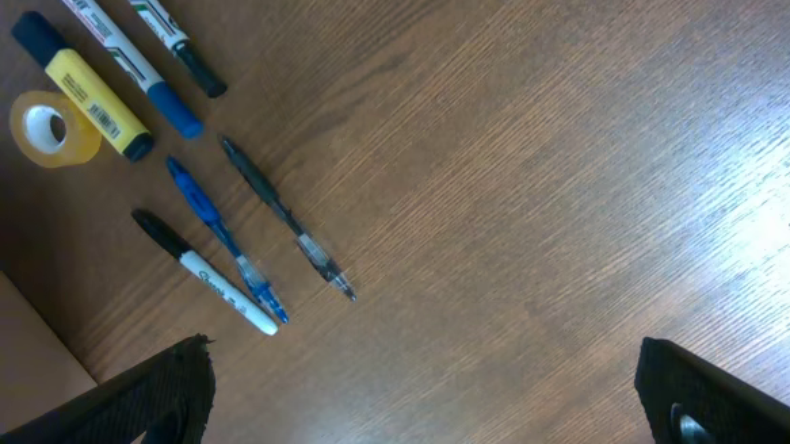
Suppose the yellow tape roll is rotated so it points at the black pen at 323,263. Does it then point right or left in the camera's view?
right
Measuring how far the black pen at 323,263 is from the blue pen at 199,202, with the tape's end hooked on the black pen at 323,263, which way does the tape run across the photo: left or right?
left
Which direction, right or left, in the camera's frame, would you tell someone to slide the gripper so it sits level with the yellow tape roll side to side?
left
